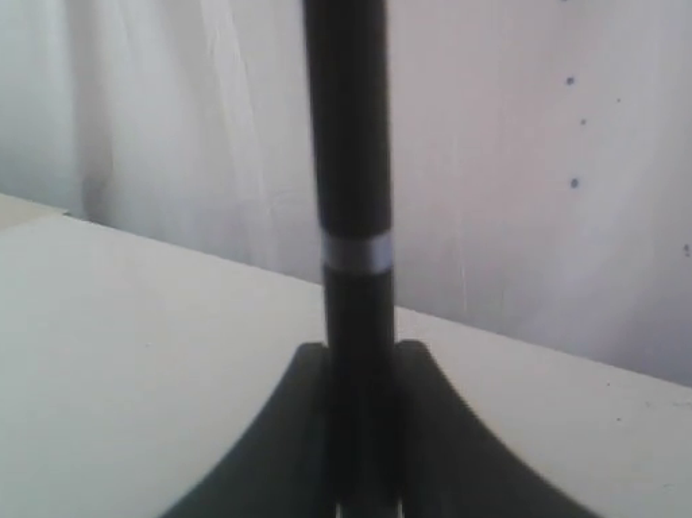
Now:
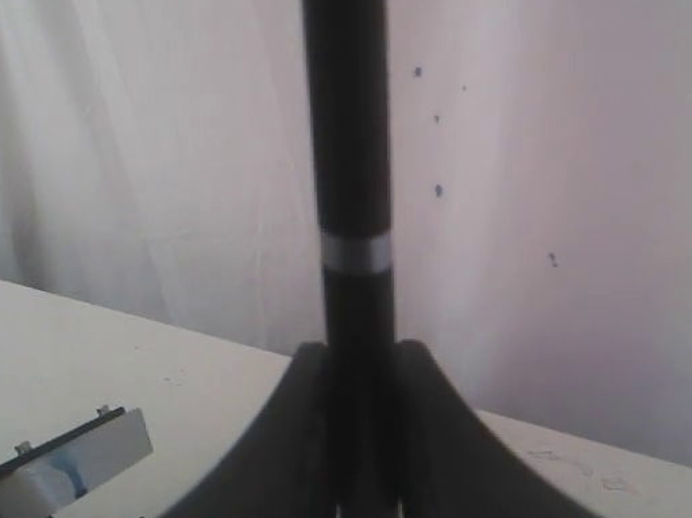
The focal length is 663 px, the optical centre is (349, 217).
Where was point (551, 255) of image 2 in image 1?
[684, 247]
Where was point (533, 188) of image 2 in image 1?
[671, 188]
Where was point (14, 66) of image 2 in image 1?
[111, 28]
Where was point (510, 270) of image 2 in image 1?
[635, 255]
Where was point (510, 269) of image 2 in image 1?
[636, 254]
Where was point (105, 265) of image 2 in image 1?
[190, 221]
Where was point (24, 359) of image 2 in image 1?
[167, 308]
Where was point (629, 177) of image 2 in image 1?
out of view
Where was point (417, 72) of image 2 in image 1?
[569, 81]
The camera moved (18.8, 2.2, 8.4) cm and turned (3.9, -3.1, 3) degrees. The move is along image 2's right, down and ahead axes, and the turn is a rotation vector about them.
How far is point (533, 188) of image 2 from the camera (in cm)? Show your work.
In image 1: (671, 188)
Lens distortion: small
Without the rotation = (671, 188) rotated by (-3.9, 3.1, -3) degrees = (715, 215)
Disparity in x = 715 − 533 = 182 px
Pixels from centre = 715 − 349 = 366 px
Depth = (focal length × move right − pixels from centre × move ahead) ÷ disparity = (663 × 18.8 − 366 × 8.4) ÷ 182 = (12464.4 − 3074.4) ÷ 182 = 9390 ÷ 182 = 51.6 cm
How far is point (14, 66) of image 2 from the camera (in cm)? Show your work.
In image 1: (111, 28)
Lens distortion: small
Without the rotation = (111, 28) rotated by (-3.9, 3.1, -3) degrees = (146, 90)
Disparity in x = 146 − 14 = 132 px
Pixels from centre = 146 − 349 = -203 px
Depth = (focal length × move right − pixels from centre × move ahead) ÷ disparity = (663 × 18.8 − (-203) × 8.4) ÷ 132 = (12464.4 − (-1705.2)) ÷ 132 = 14169.6 ÷ 132 = 107.3 cm
